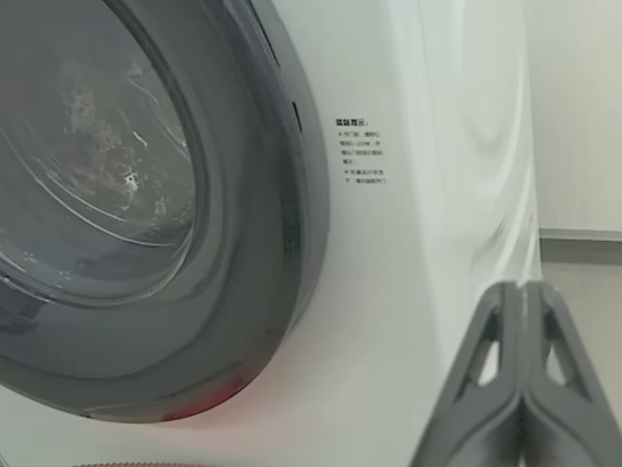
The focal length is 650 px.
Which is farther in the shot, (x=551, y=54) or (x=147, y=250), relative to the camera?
(x=551, y=54)

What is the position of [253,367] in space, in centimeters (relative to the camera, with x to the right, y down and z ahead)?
(-4.0, 9.5, 47.9)

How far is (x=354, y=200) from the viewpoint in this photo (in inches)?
17.02

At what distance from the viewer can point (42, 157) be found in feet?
1.99

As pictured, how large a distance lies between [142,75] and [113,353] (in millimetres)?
214

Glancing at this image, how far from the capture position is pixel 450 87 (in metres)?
0.47

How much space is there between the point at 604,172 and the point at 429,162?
0.58 metres

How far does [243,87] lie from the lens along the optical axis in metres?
0.39

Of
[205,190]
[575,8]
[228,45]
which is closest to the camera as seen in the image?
[228,45]

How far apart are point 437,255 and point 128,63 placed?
0.783ft

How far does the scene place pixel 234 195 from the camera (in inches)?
17.26

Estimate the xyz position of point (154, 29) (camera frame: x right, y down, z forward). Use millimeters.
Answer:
(-85, -117, 422)

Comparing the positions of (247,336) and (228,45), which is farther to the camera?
(247,336)

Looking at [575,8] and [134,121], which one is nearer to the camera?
[134,121]

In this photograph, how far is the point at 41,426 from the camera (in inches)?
26.78

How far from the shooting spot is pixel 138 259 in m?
0.57

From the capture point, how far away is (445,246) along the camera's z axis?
17.81 inches

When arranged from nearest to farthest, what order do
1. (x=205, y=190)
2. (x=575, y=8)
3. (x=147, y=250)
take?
(x=205, y=190), (x=147, y=250), (x=575, y=8)

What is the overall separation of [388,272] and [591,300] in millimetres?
615

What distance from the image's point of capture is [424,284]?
1.438ft

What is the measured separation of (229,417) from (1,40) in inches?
12.82

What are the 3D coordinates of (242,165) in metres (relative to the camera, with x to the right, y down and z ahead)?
(-0.038, -0.040, 0.420)

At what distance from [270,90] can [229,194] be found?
0.271 ft
